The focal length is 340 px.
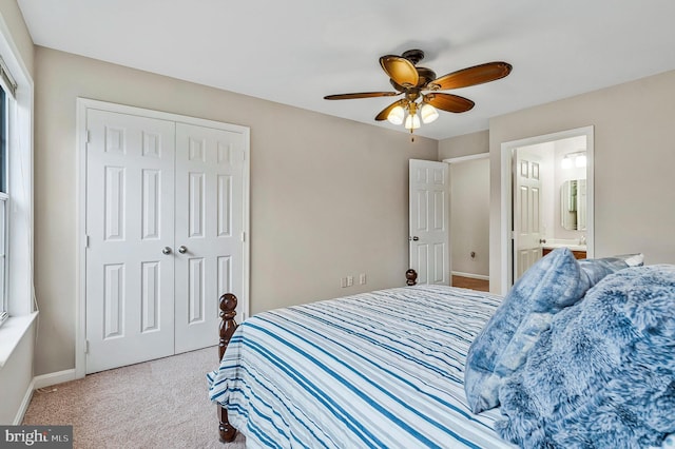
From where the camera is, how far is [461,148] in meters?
4.89

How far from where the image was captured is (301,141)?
375cm

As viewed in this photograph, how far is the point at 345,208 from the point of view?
411 centimetres

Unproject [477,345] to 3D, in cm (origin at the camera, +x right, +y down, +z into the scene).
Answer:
(42, 36, 101)

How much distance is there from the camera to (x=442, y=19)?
2.10m

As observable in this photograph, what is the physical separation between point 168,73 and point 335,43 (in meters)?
1.51

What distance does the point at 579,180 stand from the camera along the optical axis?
4801mm

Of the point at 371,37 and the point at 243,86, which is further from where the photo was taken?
the point at 243,86

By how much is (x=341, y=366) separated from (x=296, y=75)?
2504 mm

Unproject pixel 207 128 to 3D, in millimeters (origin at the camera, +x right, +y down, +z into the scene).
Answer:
(-1200, -889, 3113)

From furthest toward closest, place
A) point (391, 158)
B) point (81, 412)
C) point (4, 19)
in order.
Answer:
point (391, 158) → point (81, 412) → point (4, 19)

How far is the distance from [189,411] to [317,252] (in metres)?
2.09

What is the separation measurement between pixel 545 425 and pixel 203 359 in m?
2.74

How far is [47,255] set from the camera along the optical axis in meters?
2.45

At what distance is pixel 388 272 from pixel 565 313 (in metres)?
3.71

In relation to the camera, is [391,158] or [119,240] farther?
[391,158]

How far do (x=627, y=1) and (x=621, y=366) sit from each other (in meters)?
2.30

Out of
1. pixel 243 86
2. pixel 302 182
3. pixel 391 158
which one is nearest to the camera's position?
pixel 243 86

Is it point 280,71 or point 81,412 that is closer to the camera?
point 81,412

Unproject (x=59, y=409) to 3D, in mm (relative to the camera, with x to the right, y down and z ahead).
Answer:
(-1744, 1162, 2121)

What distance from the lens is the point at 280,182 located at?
11.8 ft

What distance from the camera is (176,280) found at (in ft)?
9.71

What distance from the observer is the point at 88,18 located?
2133 mm
